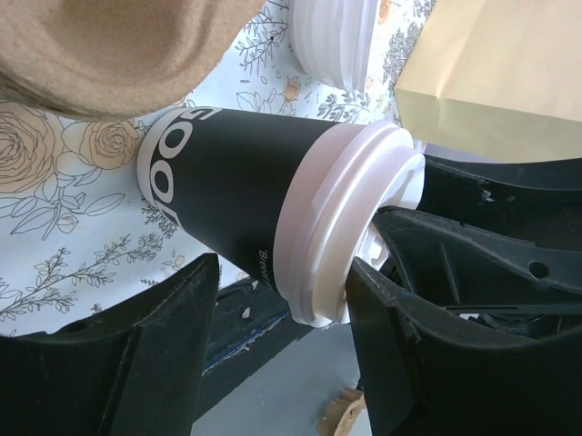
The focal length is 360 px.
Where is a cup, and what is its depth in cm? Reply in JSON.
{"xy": [279, 193], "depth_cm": 12.0}
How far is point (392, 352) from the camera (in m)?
0.086
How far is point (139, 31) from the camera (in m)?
0.095
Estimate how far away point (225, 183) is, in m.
0.135
